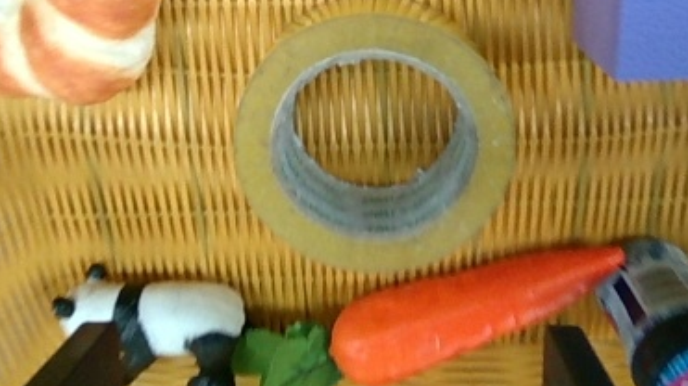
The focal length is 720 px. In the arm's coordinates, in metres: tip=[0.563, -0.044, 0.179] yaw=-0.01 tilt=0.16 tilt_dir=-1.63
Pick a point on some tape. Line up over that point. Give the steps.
Tape: at (347, 225)
Where the gripper would land: (357, 132)
Offset right in the image ≈ -0.004 m
Offset up in the image ≈ -0.028 m
Image right, in the arm's axes = (cos(yaw), sin(yaw)) = (cos(-0.01), sin(-0.01)) = (1.000, -0.010)
Image up, in the arm's axes = (-sin(yaw), cos(yaw)) = (0.010, 1.000)
Move = offset right · image right + offset up · image up = -0.004 · (1.000, -0.010) + (-0.028) · (0.010, 1.000) = (-0.004, -0.028) m
Goal = tip + move = (0.563, -0.044) + (-0.004, -0.028) = (0.559, -0.072) m
Length of the move = √((-0.004)² + (-0.028)²) = 0.028 m
Lined up before the move (within 0.02 m)? 0.028 ≥ 0.02, so no
